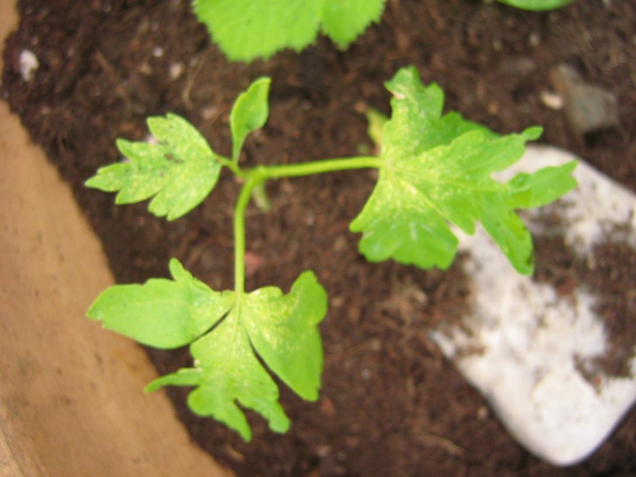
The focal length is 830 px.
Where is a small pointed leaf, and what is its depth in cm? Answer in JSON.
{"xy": [163, 169], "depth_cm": 16.1}
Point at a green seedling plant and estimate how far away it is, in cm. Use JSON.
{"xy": [388, 227], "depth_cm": 17.0}
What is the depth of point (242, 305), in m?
0.166
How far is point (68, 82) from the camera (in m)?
0.203
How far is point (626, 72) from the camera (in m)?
0.226
